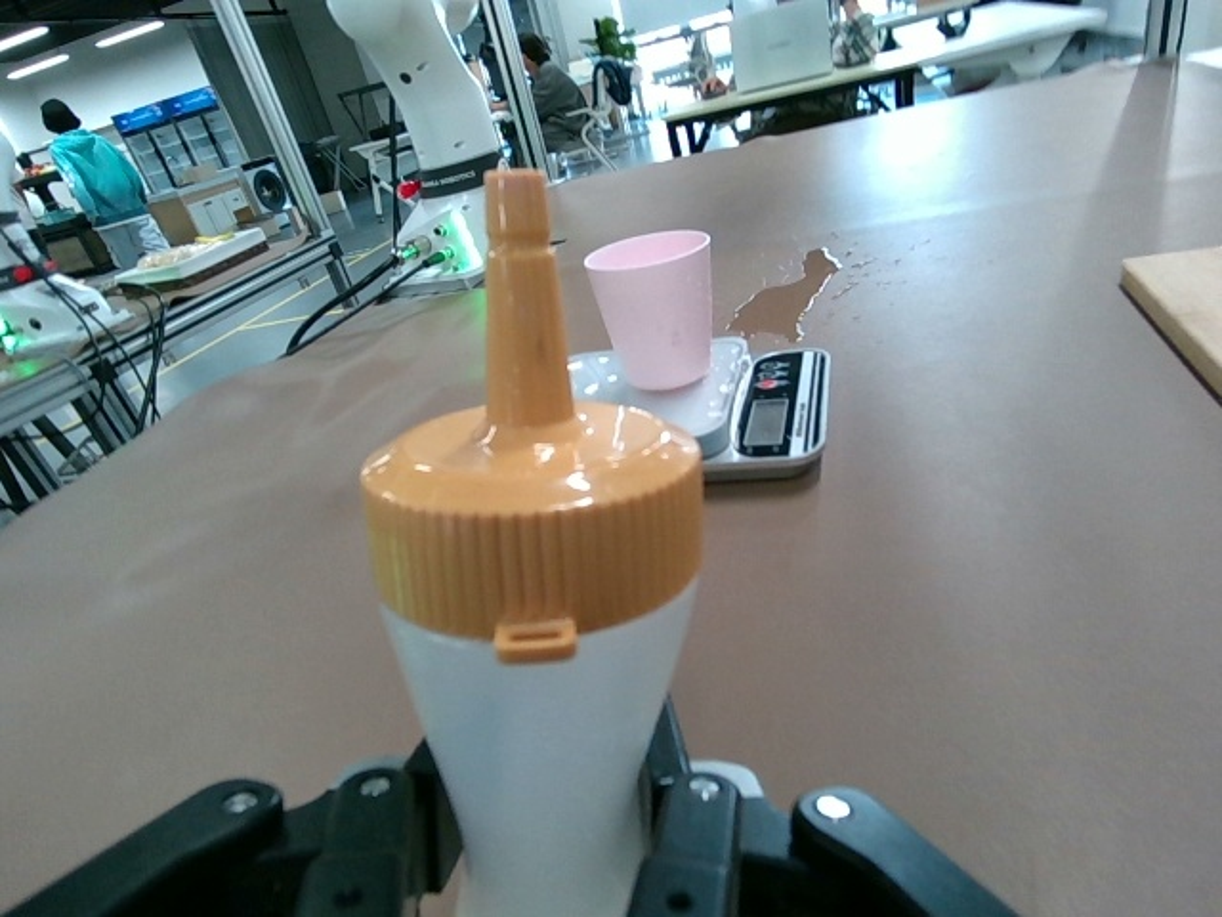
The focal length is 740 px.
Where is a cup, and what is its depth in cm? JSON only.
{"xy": [652, 281], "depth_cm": 41.8}
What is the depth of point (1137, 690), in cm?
25.5
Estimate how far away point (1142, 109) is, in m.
0.98
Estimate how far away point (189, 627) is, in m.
0.43
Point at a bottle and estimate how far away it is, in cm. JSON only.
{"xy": [531, 516], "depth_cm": 8.7}
